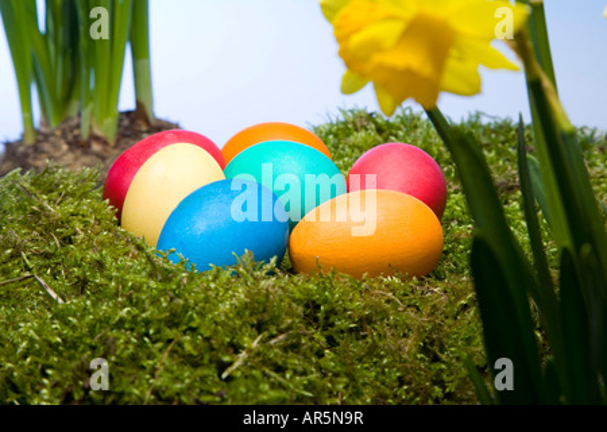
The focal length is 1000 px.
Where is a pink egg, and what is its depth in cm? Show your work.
Pixel: (143, 155)
Opposite edges: (104, 186), (203, 135)
Apparent span = √((203 - 104)² + (186 - 135)²) = 111 px
Actual span ≈ 5.0 cm
Distance from the camera = focal length × actual span / apparent span = 1000 × 5.0 / 111 = 45.0 cm
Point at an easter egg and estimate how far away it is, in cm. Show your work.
Pixel: (368, 235)
Opposite edges: (290, 239), (441, 232)
Apparent span = √((441 - 290)² + (239 - 232)²) = 151 px
Actual span ≈ 5.7 cm
Distance from the camera = focal length × actual span / apparent span = 1000 × 5.7 / 151 = 37.7 cm
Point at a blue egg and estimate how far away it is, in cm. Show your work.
Pixel: (227, 226)
Opposite edges: (161, 234), (287, 218)
Apparent span = √((287 - 161)² + (234 - 218)²) = 127 px
Actual span ≈ 4.8 cm
Distance from the camera = focal length × actual span / apparent span = 1000 × 4.8 / 127 = 37.8 cm
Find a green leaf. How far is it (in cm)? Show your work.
Pixel: (540, 253)
Opposite edges: (521, 118), (561, 371)
Apparent span = √((561 - 521)² + (371 - 118)²) = 256 px
Actual span ≈ 6.9 cm
Distance from the camera = focal length × actual span / apparent span = 1000 × 6.9 / 256 = 27.0 cm
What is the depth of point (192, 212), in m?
0.38
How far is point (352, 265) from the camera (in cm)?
37.7
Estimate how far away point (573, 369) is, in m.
0.26
